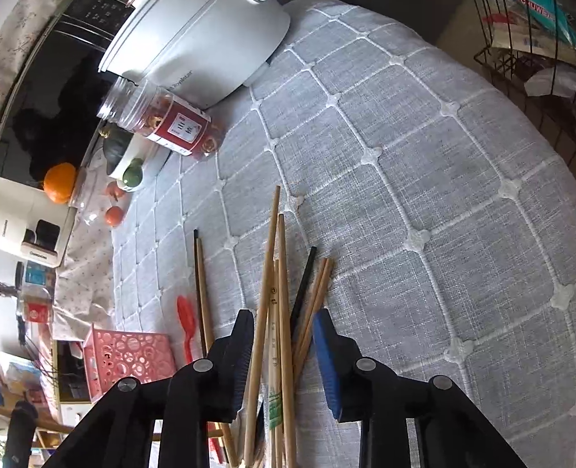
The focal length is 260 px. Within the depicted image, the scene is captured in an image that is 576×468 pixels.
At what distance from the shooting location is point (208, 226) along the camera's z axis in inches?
10.24

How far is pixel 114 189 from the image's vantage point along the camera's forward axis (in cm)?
44.2

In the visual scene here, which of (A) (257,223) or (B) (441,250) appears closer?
(B) (441,250)

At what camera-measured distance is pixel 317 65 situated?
22.4cm

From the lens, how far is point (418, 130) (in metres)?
0.152

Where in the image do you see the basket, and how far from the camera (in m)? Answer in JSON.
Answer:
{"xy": [128, 358], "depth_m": 0.207}

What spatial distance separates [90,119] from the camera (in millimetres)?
389

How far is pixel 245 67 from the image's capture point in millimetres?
258

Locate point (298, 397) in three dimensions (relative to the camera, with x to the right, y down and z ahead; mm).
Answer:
(8, 116, 156)

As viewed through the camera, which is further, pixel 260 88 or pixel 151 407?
pixel 260 88

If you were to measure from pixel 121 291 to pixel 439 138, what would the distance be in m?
0.482

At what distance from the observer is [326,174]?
0.190 m

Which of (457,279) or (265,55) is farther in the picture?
(265,55)

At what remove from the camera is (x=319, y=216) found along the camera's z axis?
186mm

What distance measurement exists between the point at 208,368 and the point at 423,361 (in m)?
0.116

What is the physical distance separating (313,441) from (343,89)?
0.282 m

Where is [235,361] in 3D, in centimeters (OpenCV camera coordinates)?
(-1.9, 4.5, 8.2)

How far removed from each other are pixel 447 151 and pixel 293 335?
6.49 inches
